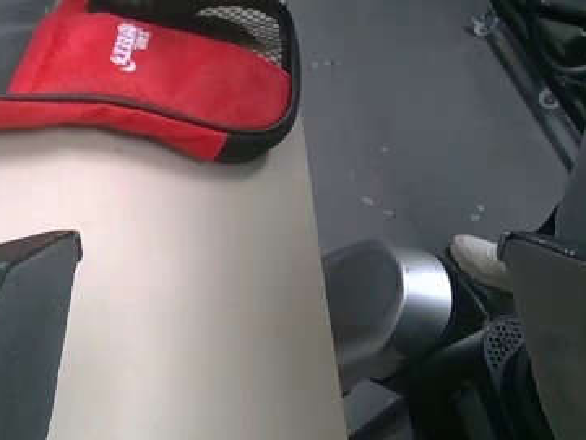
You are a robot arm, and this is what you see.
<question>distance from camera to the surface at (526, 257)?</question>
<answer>That's 10.1 cm.</answer>
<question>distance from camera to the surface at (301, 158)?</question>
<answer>That's 31.8 cm.</answer>
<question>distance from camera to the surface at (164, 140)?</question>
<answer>That's 27.9 cm.</answer>
